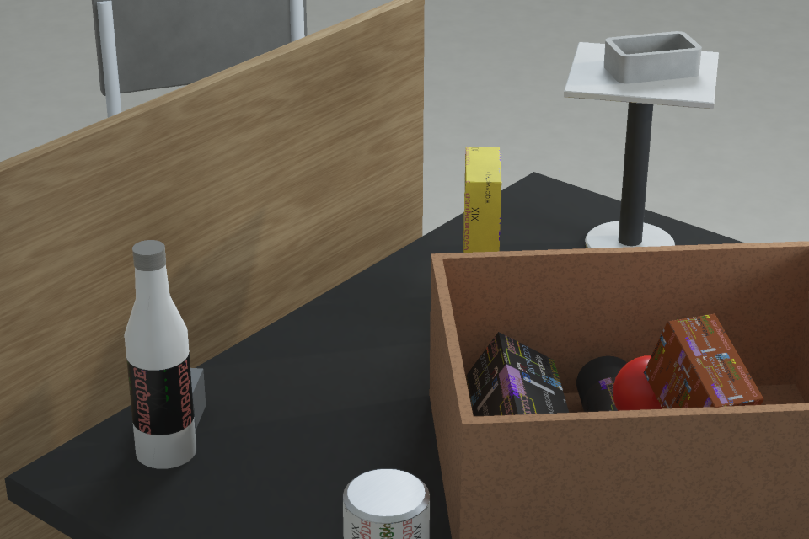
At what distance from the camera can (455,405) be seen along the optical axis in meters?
1.402

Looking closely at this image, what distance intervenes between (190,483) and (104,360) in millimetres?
405

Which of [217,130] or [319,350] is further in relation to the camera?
[217,130]

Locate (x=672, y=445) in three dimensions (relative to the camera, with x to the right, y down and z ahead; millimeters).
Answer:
(230, 150, 1374)

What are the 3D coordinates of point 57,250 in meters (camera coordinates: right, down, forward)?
(-0.389, -0.021, 1.802)

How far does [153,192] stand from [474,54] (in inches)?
127.56

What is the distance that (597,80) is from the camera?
1.844 m

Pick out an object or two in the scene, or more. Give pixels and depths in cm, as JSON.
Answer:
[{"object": "box", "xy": [699, 367], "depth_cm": 139.5}, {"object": "tray", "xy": [652, 57], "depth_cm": 182.7}]

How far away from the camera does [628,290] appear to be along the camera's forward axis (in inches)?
64.32

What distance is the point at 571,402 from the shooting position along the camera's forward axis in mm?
1675

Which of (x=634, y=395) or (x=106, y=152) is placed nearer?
(x=634, y=395)

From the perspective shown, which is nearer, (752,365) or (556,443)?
(556,443)

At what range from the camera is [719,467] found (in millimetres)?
1389

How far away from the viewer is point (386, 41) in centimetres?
215.4

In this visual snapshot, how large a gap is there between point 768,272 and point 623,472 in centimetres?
35.6

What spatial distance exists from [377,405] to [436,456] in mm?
109

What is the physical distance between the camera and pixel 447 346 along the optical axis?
4.778 feet

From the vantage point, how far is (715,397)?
137.6cm
